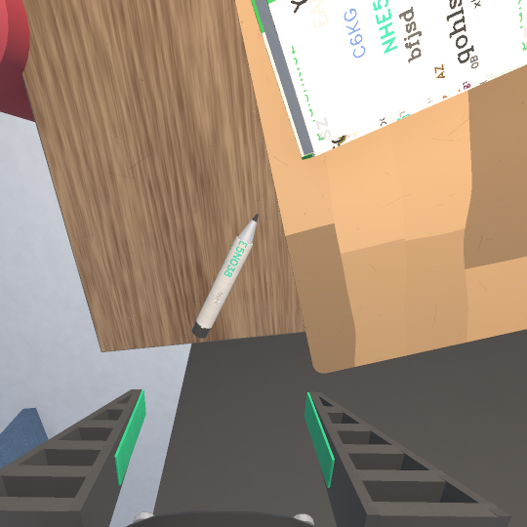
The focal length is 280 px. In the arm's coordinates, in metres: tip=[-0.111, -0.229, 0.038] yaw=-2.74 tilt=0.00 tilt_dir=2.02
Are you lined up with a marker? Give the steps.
Marker: at (224, 280)
Spot straight below the gripper: (227, 296)
Offset right in the picture ≈ -0.002 m
Offset up in the picture ≈ 0.016 m
Picture right, in the arm's axes = (cos(yaw), sin(yaw)) = (cos(-2.74), sin(-2.74)) = (-0.920, -0.391)
Picture up, in the arm's axes = (-sin(yaw), cos(yaw)) = (0.391, -0.920)
Move = offset right · picture right + offset up · picture up = -0.002 · (-0.920, -0.391) + 0.016 · (0.391, -0.920) = (0.008, -0.014) m
Target = tip + move = (-0.111, -0.229) + (0.008, -0.014) = (-0.103, -0.243) m
Length of the move = √(0.008² + (-0.014)²) = 0.016 m
Lined up (within 0.02 m)? 0.016 < 0.02, so yes
